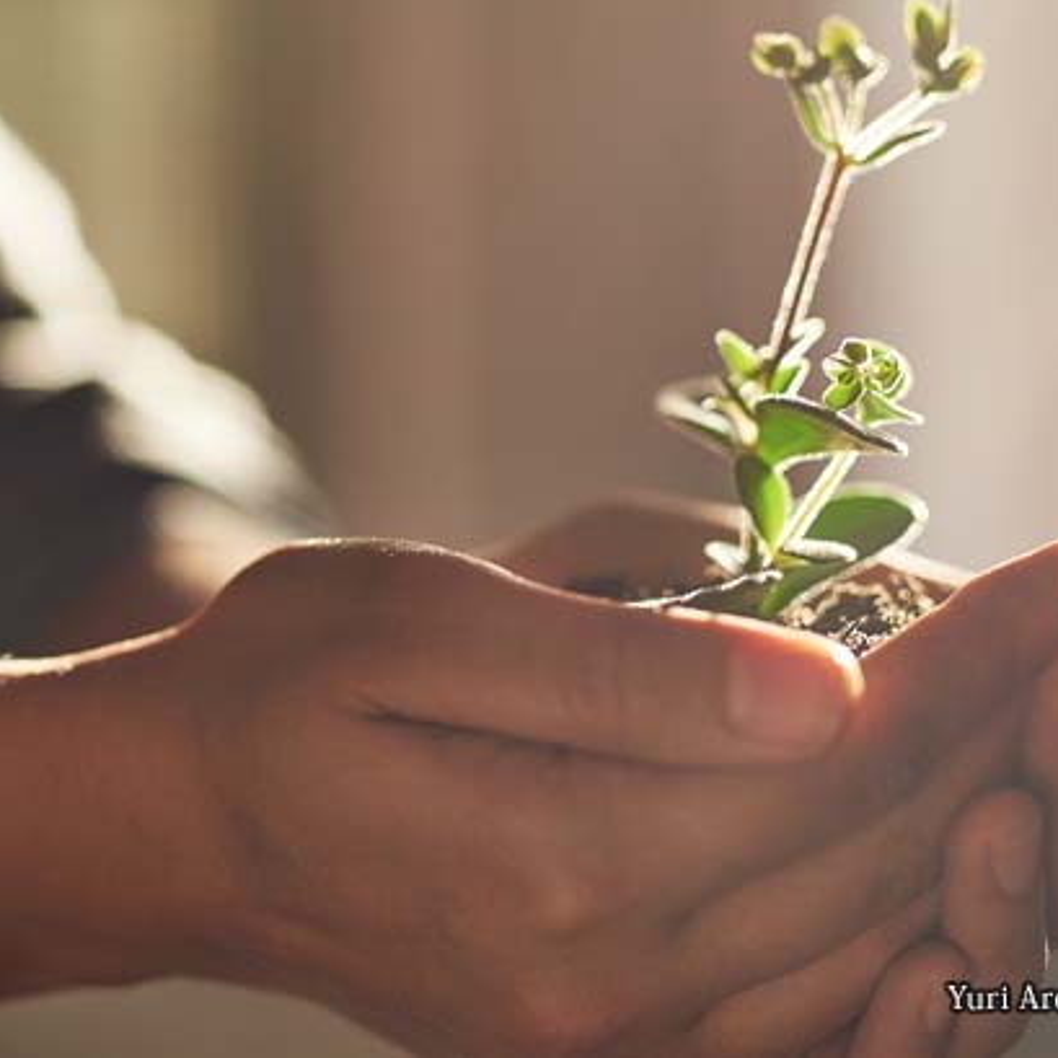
Range to the plant stem at (808, 254)?
Options: 0.942 m | 0.501 m | 0.266 m | 0.141 m
0.501 m
depth from camera for the small plant at (782, 363)
Options: 0.511 m | 1.541 m | 0.888 m
0.511 m
Report the depth value at the spot at (11, 813).
Options: 0.119 m | 0.244 m | 1.023 m | 0.499 m
0.499 m
Give the depth of the spot at (521, 772) relative to the camera.
Options: 0.979 m | 0.223 m | 0.467 m
0.467 m
At what distance from the camera does the spot at (981, 816) appear?
Options: 1.816 m | 3.510 m | 0.486 m | 0.939 m
0.486 m
How far does the spot at (130, 748) lie from the point of view of this shot?
Options: 0.123 m | 0.488 m | 0.245 m
0.488 m
